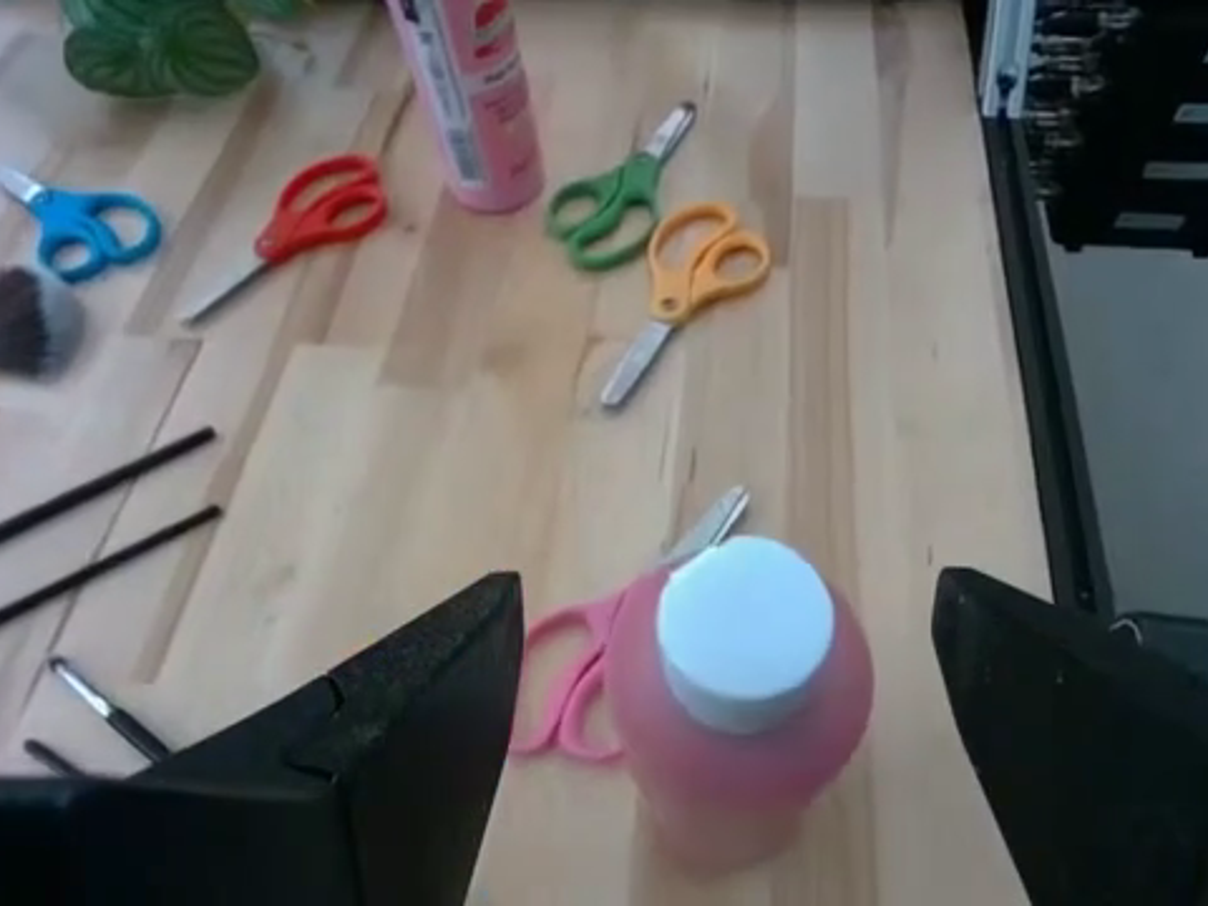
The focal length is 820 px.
Operator: What distance separates the pink bottle seen at (x=502, y=149) from the camera? In inches, please. Tell me briefly.
Robot: I'd estimate 14.9 inches.
Operator: What's the spatial distance between the white cap seen at (x=746, y=605) and the pink bottle seen at (x=502, y=149)? In inches, please. Tell me briefly.
Robot: My estimate is 12.3 inches.
Operator: Give your best guess for how wide the white cap is. In inches, please. Tell me briefly.
Robot: 1.1 inches wide.
Operator: what is distance of the white cap to the camera
In inches, please. Tell me briefly.
Robot: 4.9 inches or so.
